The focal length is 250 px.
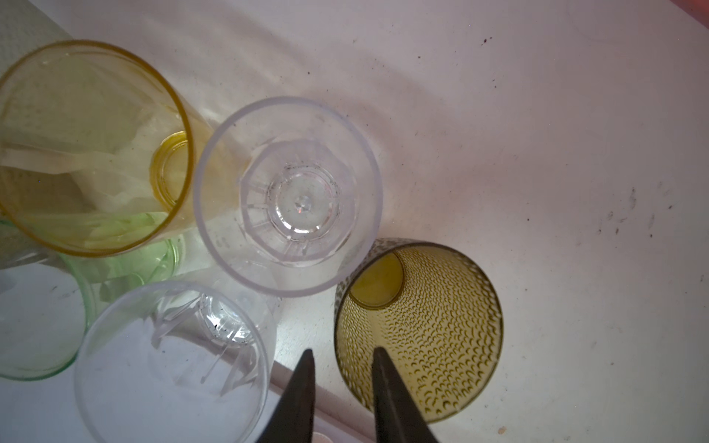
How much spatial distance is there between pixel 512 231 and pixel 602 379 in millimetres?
158

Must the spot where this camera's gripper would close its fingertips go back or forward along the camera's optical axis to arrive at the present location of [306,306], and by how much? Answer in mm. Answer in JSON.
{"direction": "forward", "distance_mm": 112}

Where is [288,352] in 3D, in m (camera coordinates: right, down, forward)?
(-0.045, 0.103, 0.208)

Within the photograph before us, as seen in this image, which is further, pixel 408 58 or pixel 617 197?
pixel 617 197

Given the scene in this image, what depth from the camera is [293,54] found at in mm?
194

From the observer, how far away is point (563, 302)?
22.2 centimetres

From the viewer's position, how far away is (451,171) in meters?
0.208

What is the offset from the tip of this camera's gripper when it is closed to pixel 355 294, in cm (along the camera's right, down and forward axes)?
(1.0, 0.6, 11.1)

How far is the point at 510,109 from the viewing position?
8.31 inches

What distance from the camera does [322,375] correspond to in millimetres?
210

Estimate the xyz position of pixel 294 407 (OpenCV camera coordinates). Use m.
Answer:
(-0.013, 0.046, 0.065)

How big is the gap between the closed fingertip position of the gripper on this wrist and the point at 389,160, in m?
0.150

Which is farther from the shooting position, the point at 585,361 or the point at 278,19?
the point at 585,361

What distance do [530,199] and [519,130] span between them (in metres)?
0.057

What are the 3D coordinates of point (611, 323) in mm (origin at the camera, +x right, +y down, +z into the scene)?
(248, 87, 228)

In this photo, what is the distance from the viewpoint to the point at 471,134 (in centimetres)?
20.9

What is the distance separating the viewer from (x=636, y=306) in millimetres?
230

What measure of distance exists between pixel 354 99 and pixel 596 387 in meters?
0.327

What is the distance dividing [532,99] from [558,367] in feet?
0.733

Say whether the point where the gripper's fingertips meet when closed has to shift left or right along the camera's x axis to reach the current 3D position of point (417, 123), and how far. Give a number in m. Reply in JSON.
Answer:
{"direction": "right", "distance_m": 0.061}

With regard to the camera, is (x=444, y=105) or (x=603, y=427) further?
(x=603, y=427)

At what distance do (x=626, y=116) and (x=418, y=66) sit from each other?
19.4cm

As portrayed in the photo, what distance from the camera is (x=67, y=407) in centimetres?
19.9

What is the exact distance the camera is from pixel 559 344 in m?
0.223

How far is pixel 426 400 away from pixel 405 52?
22.7 centimetres
